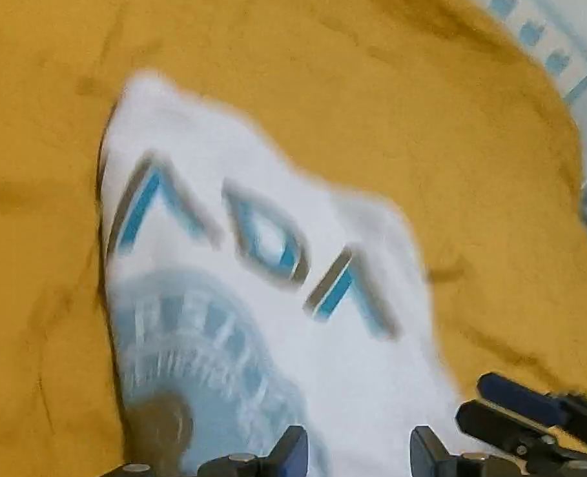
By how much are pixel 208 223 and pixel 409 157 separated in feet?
1.47

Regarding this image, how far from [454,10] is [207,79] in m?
1.31

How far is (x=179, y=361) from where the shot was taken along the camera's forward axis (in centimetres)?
20.2

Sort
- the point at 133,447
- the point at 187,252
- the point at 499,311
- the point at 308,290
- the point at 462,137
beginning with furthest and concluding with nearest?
the point at 462,137 > the point at 499,311 > the point at 308,290 > the point at 187,252 > the point at 133,447

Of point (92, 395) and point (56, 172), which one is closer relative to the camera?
point (92, 395)

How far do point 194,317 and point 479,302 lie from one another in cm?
39.8

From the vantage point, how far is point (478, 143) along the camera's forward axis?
3.253 feet

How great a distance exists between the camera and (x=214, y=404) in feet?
0.63

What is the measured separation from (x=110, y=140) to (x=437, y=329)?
32.4 centimetres

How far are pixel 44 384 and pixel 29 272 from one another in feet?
0.19

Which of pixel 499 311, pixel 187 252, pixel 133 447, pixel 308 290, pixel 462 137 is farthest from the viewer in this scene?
pixel 462 137

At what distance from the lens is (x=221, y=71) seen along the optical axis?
493 millimetres

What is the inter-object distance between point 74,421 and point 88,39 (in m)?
0.33

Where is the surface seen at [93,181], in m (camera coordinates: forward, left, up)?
(0.289, 0.127, 0.040)

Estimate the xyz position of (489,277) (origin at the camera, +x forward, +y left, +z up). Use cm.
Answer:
(57.9, -24.8, -4.5)

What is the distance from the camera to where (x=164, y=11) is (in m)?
0.51

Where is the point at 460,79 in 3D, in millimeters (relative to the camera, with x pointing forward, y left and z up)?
(1364, -485, 501)

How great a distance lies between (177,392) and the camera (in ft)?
0.63

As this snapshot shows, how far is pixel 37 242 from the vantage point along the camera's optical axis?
9.24 inches

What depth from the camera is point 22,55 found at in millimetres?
319

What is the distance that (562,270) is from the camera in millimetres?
826

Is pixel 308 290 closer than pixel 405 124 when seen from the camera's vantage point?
Yes

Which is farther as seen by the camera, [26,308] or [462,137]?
[462,137]
